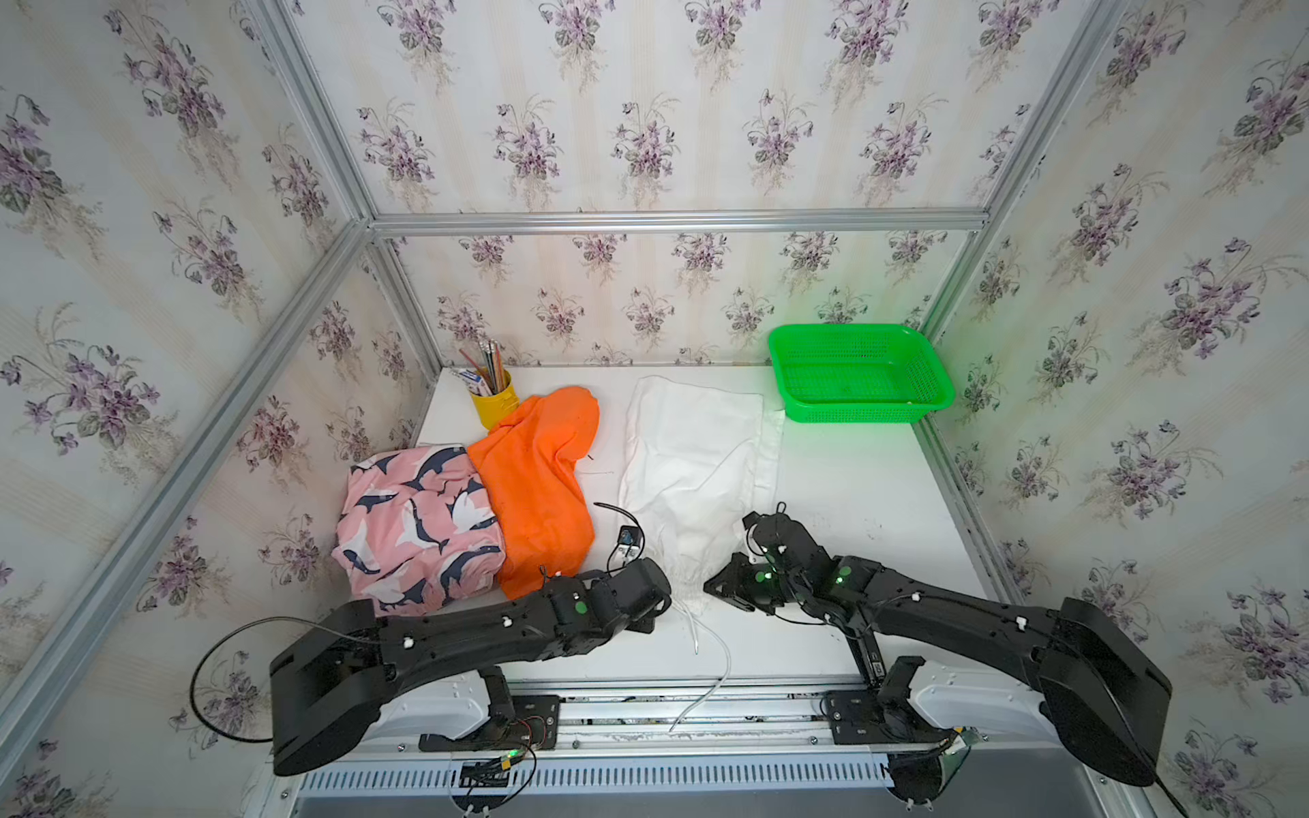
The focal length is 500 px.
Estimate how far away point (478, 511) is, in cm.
90.5
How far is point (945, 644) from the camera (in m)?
0.524
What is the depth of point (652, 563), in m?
0.662
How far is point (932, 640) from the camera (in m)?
0.534
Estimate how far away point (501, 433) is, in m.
1.029
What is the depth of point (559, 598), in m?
0.586
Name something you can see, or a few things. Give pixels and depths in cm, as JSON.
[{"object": "yellow pencil cup", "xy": [493, 409], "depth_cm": 105.4}]
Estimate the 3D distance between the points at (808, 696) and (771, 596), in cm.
22.2
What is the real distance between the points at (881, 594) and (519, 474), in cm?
67.6
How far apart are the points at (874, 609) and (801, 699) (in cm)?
31.1
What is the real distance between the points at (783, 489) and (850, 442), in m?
0.203
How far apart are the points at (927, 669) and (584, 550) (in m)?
0.562
